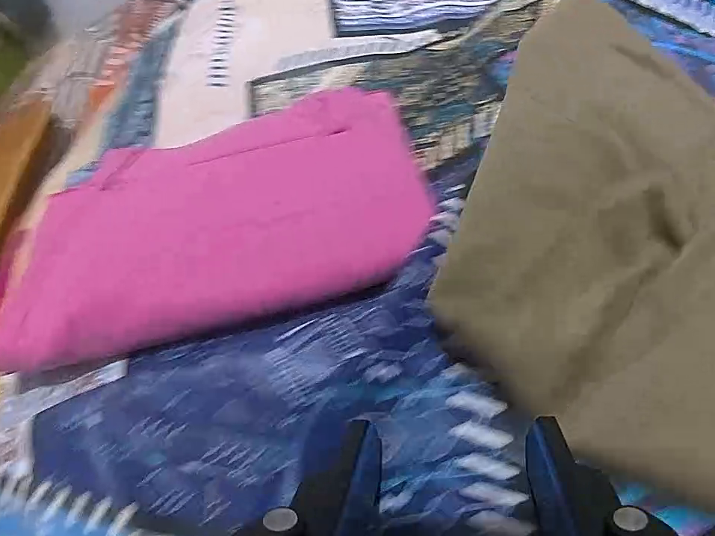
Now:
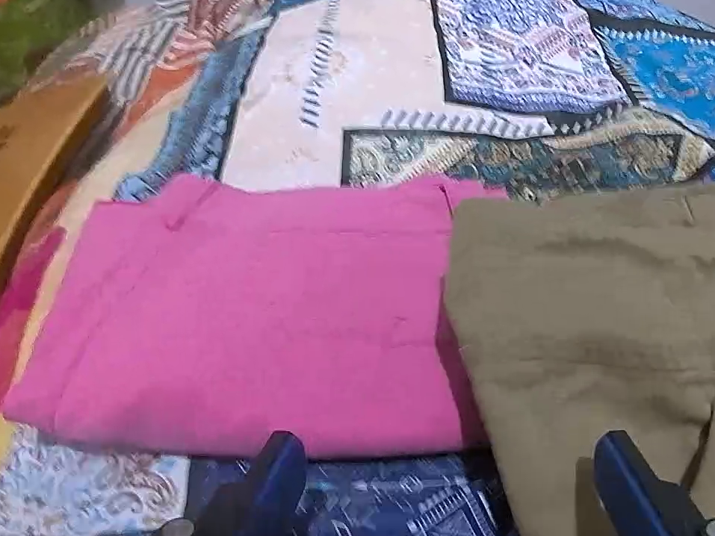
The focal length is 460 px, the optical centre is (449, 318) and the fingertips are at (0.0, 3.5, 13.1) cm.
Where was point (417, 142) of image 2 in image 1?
[313, 76]
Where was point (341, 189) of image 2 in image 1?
[242, 124]
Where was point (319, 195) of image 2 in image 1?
[225, 132]
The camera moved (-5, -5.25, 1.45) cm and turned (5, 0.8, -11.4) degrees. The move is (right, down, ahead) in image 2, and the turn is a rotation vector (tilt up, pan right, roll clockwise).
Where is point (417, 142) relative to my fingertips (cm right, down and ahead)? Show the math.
In image 1: (313, 76)
Lens distortion: too large to triangulate
Estimated depth ≈ 31.1 cm
Right of the camera ≈ -2.3 cm
Down from the camera ≈ -12.5 cm
From the fingertips = (right, down, depth) − fingertips = (-2.3, -12.5, 31.1) − (0.0, 3.5, 13.1) = (-2.3, -16.0, 18.0) cm
Between the fingers? no
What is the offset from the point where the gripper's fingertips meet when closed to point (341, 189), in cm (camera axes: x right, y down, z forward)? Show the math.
In image 1: (242, 124)
Lens distortion: too large to triangulate
Estimated depth ≈ 24.9 cm
Right of the camera ≈ -6.2 cm
Down from the camera ≈ -7.3 cm
From the fingertips = (right, down, depth) − fingertips = (-6.2, -7.3, 24.9) − (0.0, 3.5, 13.1) = (-6.2, -10.8, 11.8) cm
Between the fingers? no
